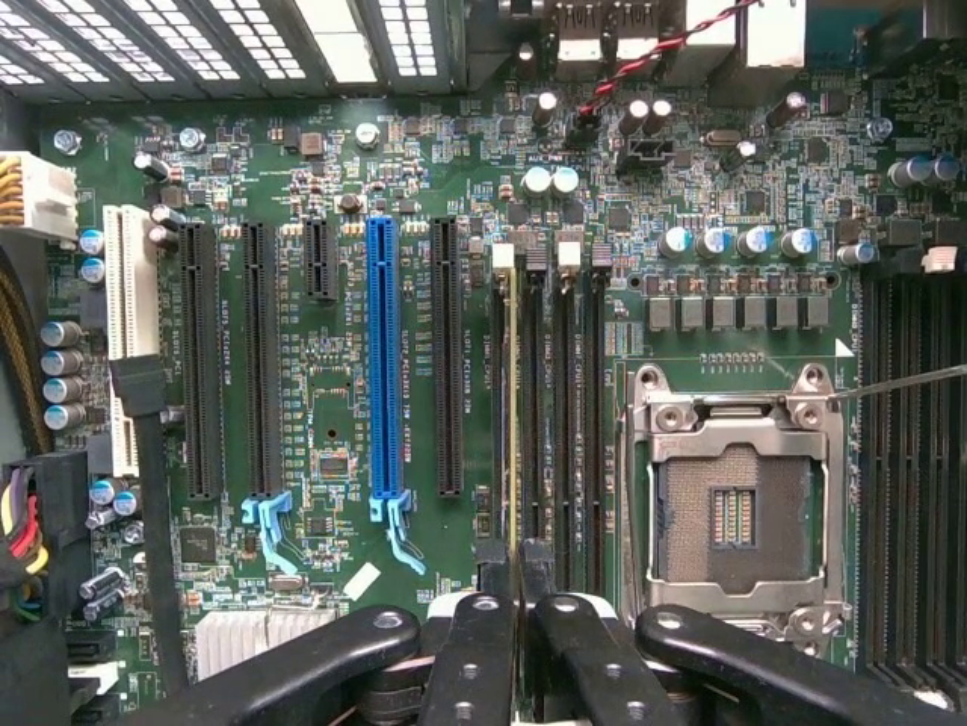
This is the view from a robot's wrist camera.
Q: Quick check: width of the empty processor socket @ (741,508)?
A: approximately 1.9in
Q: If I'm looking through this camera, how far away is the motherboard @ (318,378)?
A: approximately 7.9in
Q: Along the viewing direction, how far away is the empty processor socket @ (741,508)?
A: approximately 7.9in
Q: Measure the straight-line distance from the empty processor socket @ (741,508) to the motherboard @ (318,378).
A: approximately 5.9in
